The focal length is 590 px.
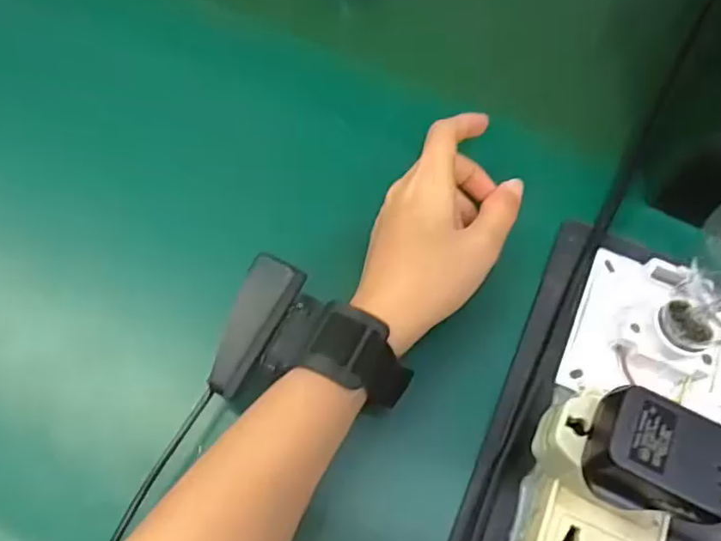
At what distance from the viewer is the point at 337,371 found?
25.6cm

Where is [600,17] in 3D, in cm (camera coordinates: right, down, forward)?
(18.5, -19.5, 44.9)

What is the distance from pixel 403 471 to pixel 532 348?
0.097 m

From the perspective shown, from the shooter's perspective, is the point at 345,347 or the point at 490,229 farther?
the point at 490,229

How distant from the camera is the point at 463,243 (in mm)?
288

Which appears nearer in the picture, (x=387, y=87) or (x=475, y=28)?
(x=475, y=28)

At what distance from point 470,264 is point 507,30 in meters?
0.279

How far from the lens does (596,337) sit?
32.0 cm

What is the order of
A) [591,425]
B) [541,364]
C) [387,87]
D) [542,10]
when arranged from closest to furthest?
[591,425] < [541,364] < [542,10] < [387,87]

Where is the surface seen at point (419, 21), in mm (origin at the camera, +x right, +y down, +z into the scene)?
(50, -208, 491)

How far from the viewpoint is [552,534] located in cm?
25.2

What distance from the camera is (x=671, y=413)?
0.223 metres

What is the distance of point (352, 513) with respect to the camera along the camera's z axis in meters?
0.304

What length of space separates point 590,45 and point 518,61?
0.056m

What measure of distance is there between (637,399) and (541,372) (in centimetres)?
9.1

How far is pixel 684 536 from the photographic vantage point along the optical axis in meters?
0.283

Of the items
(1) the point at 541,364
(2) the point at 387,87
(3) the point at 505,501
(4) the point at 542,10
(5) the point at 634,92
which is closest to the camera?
(3) the point at 505,501

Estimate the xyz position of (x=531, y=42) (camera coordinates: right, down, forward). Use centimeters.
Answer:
(13.9, -18.5, 47.4)

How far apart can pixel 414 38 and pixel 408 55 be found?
1.5cm

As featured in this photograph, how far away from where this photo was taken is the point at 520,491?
28.6 cm

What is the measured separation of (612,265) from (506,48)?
0.232 metres

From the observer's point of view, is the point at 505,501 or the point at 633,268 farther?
the point at 633,268

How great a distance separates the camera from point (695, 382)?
31.0 centimetres
